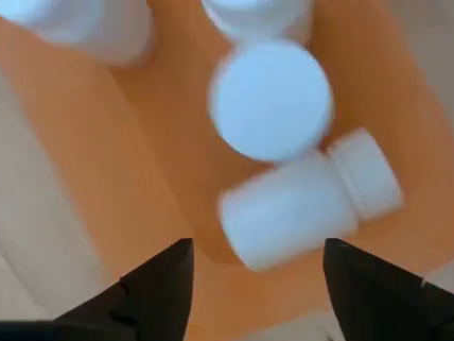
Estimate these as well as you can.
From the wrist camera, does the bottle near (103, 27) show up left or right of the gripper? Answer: Left.
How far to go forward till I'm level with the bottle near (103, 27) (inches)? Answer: 2.0 inches.
